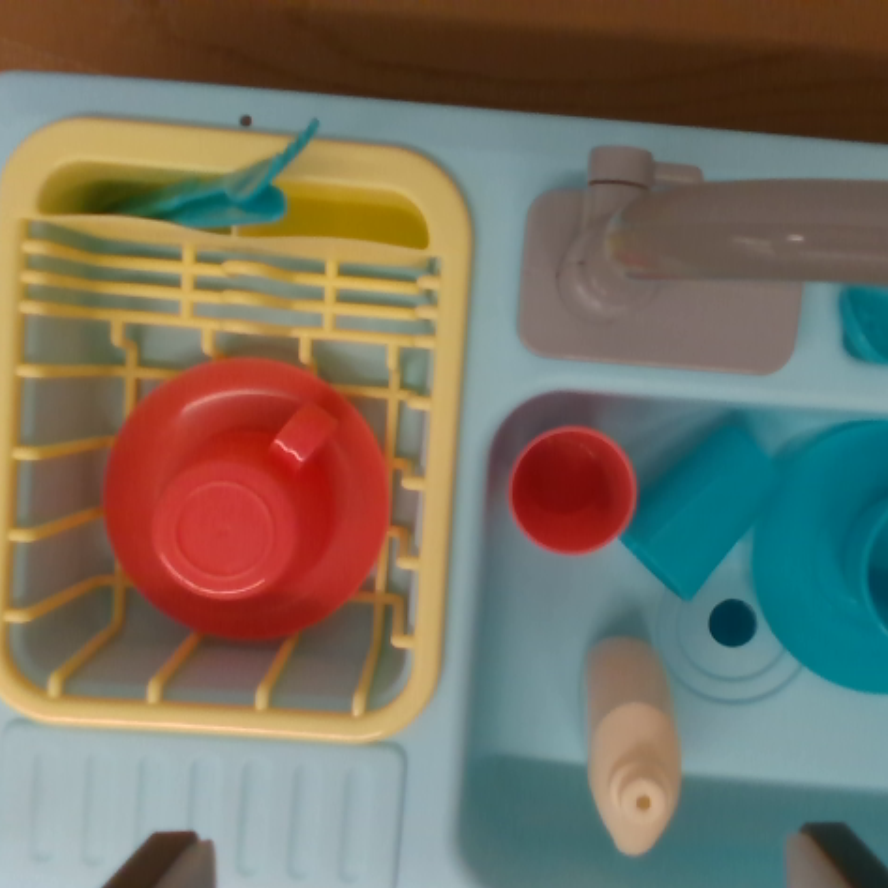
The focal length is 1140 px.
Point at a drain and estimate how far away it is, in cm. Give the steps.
Location: (731, 624)
Endpoints: (715, 607), (748, 640)
Size in pixels = sqrt((748 - 715)^2 + (640 - 607)^2) = 47 px
Actual size ≈ 1.8 cm
Distance = focal length * actual size / size in pixels = 1140 * 1.8 / 47 = 43.7 cm
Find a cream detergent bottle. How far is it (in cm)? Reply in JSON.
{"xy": [631, 742], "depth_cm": 34.3}
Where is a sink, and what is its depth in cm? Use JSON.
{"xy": [517, 789], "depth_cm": 42.5}
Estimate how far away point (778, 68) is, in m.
0.445
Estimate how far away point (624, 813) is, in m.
0.330
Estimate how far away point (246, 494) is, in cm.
36.5
